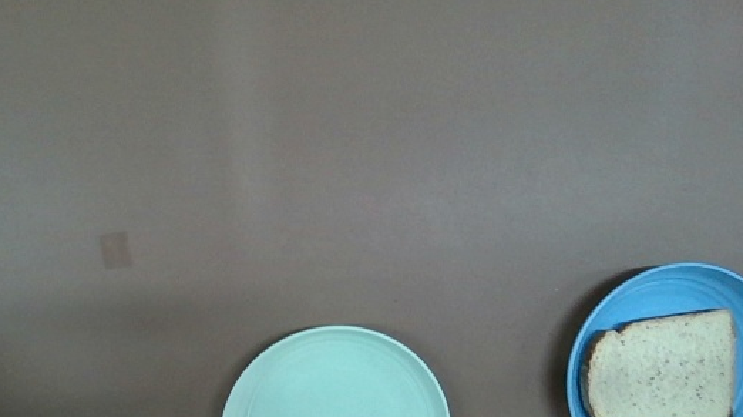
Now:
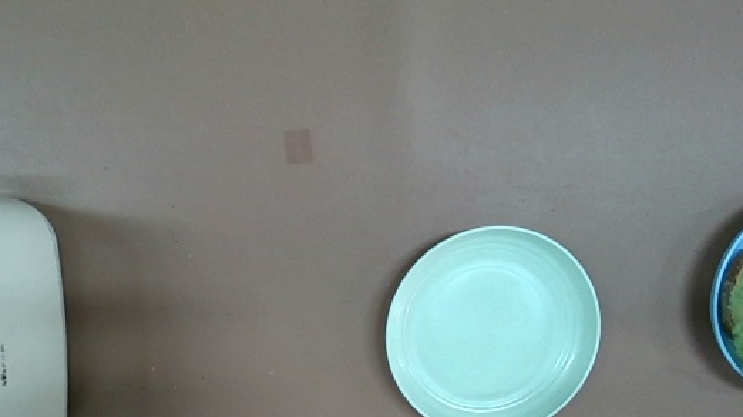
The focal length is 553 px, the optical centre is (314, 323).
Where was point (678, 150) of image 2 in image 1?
[520, 232]
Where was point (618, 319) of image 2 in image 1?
[476, 410]
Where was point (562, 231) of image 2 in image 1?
[407, 322]
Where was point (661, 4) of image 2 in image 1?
[485, 88]
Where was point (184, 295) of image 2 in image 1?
[7, 412]
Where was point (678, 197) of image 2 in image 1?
[525, 280]
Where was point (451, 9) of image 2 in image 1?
[267, 100]
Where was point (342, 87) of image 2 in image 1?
[157, 186]
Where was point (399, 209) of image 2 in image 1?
[230, 310]
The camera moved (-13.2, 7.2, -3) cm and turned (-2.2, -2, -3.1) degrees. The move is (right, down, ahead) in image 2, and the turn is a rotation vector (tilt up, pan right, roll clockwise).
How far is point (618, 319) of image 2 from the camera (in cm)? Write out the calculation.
Same point in image 1: (476, 410)
Lens distortion: small
Without the rotation = (476, 410) rotated by (2.2, 2, 3.1) degrees = (492, 398)
Disparity in x = 492 − 618 = -126 px
Pixels from centre = 492 − 314 = 178 px
Depth = (focal length × move right − pixels from centre × move ahead) ÷ disparity = (553 × (-13.2) − 178 × (-3)) ÷ (-126) = (-7299.6 − (-534)) ÷ (-126) = -6765.6 ÷ (-126) = 53.7 cm
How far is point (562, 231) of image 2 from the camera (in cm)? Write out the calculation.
Same point in image 1: (407, 322)
Lens distortion: small
Without the rotation = (407, 322) rotated by (2.2, 2, 3.1) degrees = (428, 306)
Disparity in x = 428 − 562 = -134 px
Pixels from centre = 428 − 314 = 114 px
Depth = (focal length × move right − pixels from centre × move ahead) ÷ disparity = (553 × (-13.2) − 114 × (-3)) ÷ (-134) = (-7299.6 − (-342)) ÷ (-134) = -6957.6 ÷ (-134) = 51.9 cm
